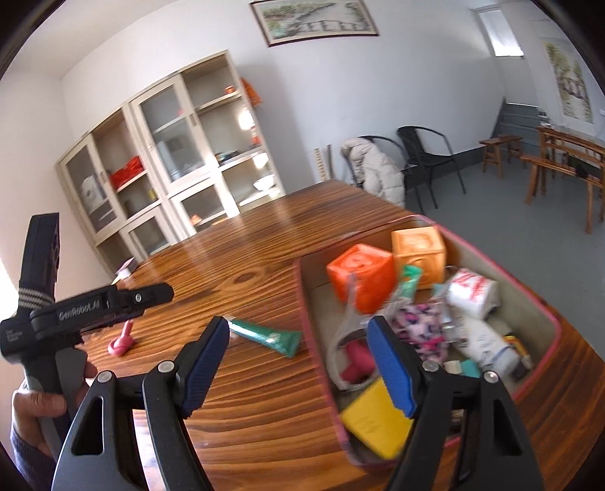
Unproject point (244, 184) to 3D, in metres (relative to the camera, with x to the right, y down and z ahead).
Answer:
(-0.474, -0.509, 1.840)

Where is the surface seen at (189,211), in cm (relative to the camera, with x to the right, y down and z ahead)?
(-86.0, -27.3, 162.7)

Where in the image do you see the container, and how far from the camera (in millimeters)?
(314, 340), 173 millimeters

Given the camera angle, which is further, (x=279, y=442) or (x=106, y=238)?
(x=106, y=238)

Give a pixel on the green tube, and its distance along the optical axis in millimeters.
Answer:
(264, 334), 247 millimeters

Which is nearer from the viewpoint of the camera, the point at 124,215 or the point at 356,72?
the point at 124,215

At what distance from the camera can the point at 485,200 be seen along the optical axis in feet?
5.579

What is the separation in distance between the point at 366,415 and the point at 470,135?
3.561m

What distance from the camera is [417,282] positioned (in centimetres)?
23.8

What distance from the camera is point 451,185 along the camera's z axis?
2180mm

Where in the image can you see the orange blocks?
[359, 275]

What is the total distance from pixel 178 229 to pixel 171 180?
1.243 feet

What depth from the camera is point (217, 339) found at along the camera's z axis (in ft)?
0.305

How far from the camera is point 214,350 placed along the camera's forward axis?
0.088 meters

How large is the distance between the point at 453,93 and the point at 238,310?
3.368 meters

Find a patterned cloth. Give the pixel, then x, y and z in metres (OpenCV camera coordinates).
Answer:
[421, 325], at (0.095, 0.062, 0.160)

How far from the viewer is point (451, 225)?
5.186 feet

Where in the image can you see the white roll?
(472,290)

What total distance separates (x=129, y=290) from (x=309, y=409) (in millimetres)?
182

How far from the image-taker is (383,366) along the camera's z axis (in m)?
0.085

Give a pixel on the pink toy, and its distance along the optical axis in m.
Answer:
(121, 343), 0.299 m

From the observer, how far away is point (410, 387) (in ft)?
0.202

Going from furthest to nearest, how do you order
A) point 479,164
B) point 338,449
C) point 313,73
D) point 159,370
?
point 479,164 → point 313,73 → point 338,449 → point 159,370
